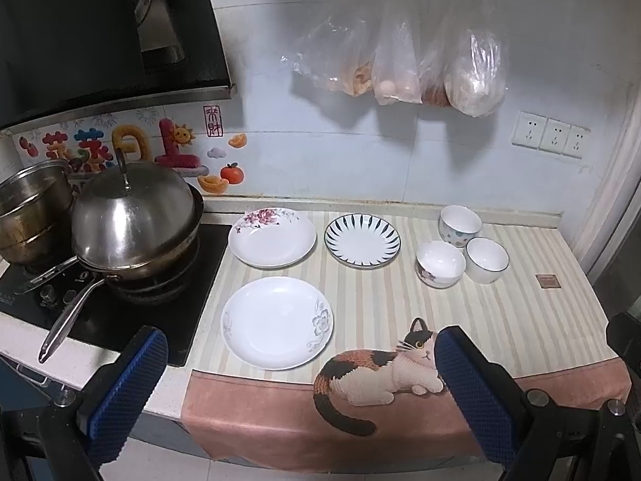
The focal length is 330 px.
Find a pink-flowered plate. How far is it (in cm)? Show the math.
Pixel: (271, 238)
Endpoints: (229, 238), (316, 238)
Size in the image = 316 - 229 = 87 px
Real size ≈ 21.1 cm
Distance = focal length * real size / size in the image = 330 * 21.1 / 87 = 80.0 cm
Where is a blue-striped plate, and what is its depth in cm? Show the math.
Pixel: (361, 241)
Endpoints: (324, 241), (400, 241)
Size in the image = 400 - 324 = 76 px
Real size ≈ 18.4 cm
Distance = focal length * real size / size in the image = 330 * 18.4 / 76 = 79.9 cm
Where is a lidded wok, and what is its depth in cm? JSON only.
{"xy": [135, 222], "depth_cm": 53.5}
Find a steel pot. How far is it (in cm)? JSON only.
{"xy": [26, 209], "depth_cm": 55.3}
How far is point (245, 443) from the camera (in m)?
0.481
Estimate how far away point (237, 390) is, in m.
0.501
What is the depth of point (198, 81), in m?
0.585
